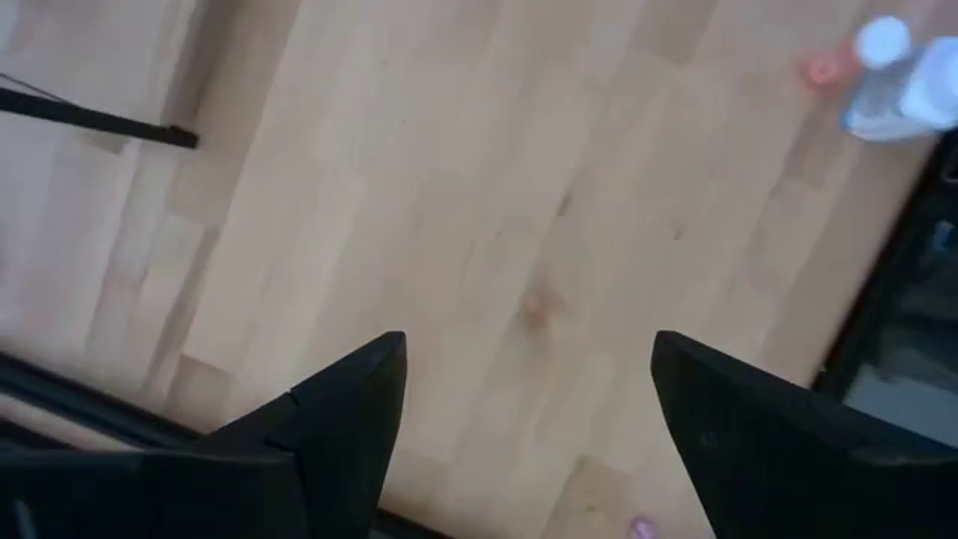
The side-to-side move that centers the gripper on the small white bottle at (903,107) is 25.3 centimetres right.
From the hand's current position, the white cap at (883,39) is to the right.
The axial distance from the jaws to the white cap at (883,39) is 22.7 centimetres.
Measured along the approach axis, the fingertips are short of the small white bottle at (903,107) by 22.3 centimetres.
